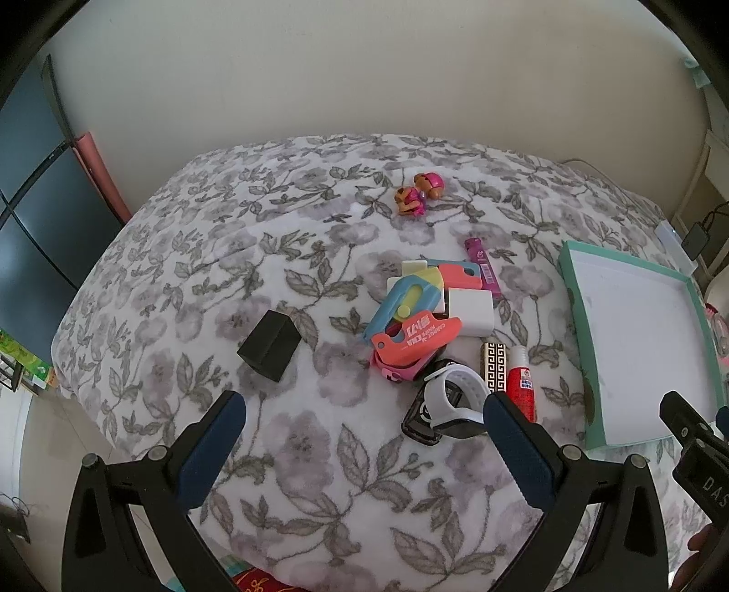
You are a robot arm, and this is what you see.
Now determine: the surface at (x=572, y=342) or the surface at (x=530, y=129), which is farther from the camera? Tell me briefly.
Looks like the surface at (x=530, y=129).
Now determine: the surface at (x=285, y=151) or the surface at (x=128, y=330), which is farther from the camera? Tell me briefly.
Looks like the surface at (x=285, y=151).
Now determine: the surface at (x=355, y=76) or the surface at (x=168, y=361), which is farther from the camera? Tell me briefly.
Looks like the surface at (x=355, y=76).
What distance separates the surface at (x=355, y=76) from the surface at (x=530, y=129)? A rough figure will do. Tell me briefly.
Roughly 38 cm.
Can you estimate how far the surface at (x=285, y=151) is from the surface at (x=168, y=361)? A rough figure will do. Tell me briefly.
About 49 cm.
If I'm looking through this camera, how far away is the surface at (x=366, y=389)? A rough figure will do. Tell me briefly.
Approximately 24 cm.
Could you tell me how far apart the surface at (x=572, y=342) and the surface at (x=366, y=389) really are? A rough figure will do. Tell me briefly.
Roughly 22 cm in a straight line.
